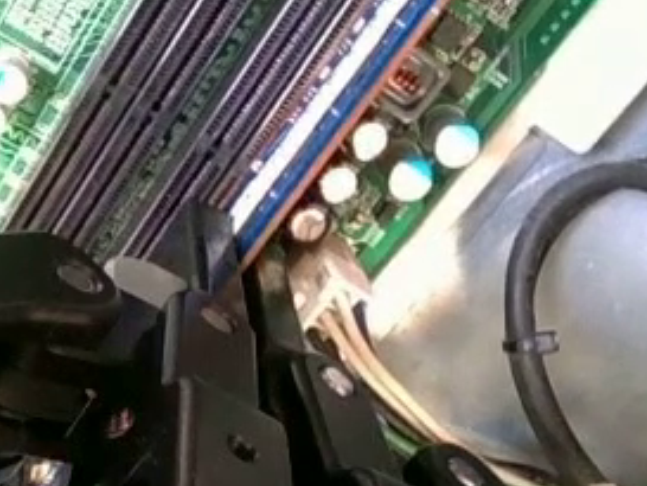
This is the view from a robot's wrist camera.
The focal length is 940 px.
Comparing the spot at pixel (356, 1) and the spot at pixel (186, 366), the smaller distance from the camera belongs to the spot at pixel (186, 366).
The z-distance from the camera to the ram at (370, 46) is 6.0 inches.
Looking through the camera, the spot at pixel (93, 136) is about 6.1 inches away.
In camera coordinates, the spot at pixel (513, 349) has a depth of 7.7 inches.
The distance from the camera to the spot at pixel (297, 65) is 6.2 inches.
In the real scene, the spot at pixel (93, 136) and the ram at (370, 46) are separated by 1.9 inches, point to point.
